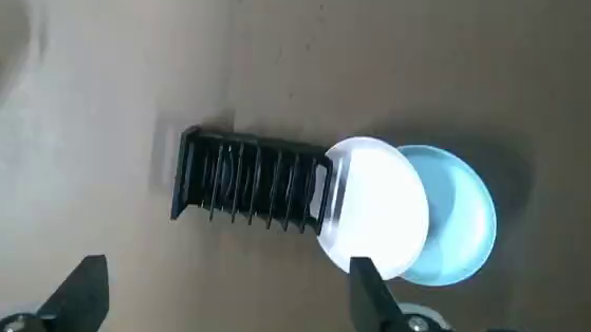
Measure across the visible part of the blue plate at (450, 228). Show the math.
Real span ≈ 17.0 cm
Edge pixels: (447, 152), (449, 285)
Span in the image = √((449 - 447)² + (285 - 152)²) = 133 px
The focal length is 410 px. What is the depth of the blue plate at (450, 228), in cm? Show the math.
Depth = focal length · real span / span in the image = 410 · 17.0 / 133 = 52.4 cm
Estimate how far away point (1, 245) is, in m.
0.642
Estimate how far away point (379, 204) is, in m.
0.566
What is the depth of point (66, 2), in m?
0.603
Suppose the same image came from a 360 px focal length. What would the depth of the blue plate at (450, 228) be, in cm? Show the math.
Depth = focal length · real span / span in the image = 360 · 17.0 / 133 = 46.0 cm
